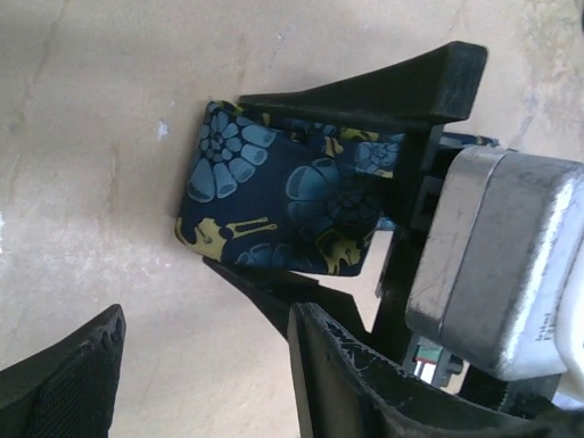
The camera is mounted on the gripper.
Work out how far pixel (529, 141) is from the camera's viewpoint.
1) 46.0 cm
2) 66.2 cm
1)
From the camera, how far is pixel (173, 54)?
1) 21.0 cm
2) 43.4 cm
1)
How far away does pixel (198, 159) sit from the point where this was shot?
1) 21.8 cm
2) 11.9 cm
1)
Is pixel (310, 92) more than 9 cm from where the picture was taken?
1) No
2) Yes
2)
